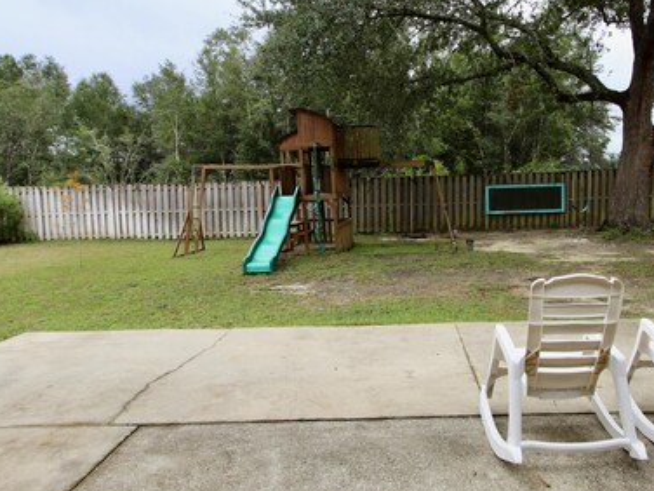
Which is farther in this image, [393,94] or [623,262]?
[393,94]

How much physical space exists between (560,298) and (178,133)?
29419 mm

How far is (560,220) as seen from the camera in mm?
14595

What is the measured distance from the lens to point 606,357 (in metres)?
2.34

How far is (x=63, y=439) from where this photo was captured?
310 cm

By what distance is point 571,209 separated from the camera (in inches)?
570

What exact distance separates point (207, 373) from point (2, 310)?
4243mm

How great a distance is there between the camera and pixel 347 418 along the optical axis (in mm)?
3028

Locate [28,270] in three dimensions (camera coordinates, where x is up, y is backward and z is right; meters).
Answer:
(-0.47, -10.33, -5.44)

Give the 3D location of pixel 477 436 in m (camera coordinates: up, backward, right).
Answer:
(-1.06, -2.67, 0.85)

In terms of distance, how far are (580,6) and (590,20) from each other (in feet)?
7.47

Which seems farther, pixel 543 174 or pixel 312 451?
pixel 543 174

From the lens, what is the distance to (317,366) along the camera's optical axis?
393 cm

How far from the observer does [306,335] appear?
188 inches

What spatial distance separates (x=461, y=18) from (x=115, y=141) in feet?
92.8

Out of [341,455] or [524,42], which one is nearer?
[341,455]

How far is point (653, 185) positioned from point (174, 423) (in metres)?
15.7

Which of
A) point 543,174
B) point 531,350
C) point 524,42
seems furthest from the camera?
point 543,174

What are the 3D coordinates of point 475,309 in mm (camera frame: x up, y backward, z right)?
(-742, -5586, 1750)

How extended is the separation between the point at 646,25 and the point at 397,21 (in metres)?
6.16

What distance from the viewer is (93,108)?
36.1 metres

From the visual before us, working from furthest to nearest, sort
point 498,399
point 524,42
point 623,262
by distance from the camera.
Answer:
point 524,42 → point 623,262 → point 498,399

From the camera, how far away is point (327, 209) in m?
14.3
